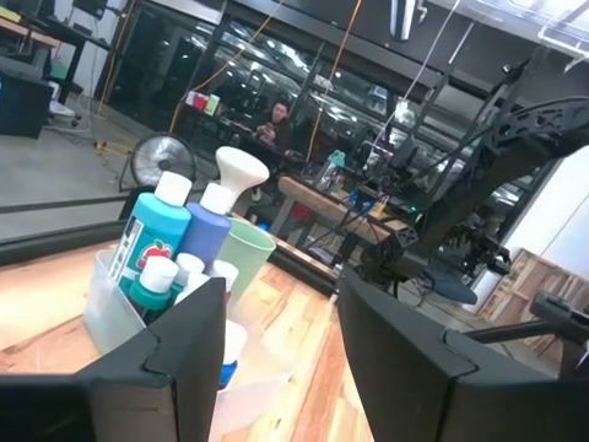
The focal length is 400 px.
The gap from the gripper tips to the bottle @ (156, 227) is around 246 mm.
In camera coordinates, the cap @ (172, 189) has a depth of 342 mm.
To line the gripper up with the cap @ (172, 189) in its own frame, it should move 80 mm left and 33 mm down.
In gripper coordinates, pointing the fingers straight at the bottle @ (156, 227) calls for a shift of 93 mm left and 62 mm down.
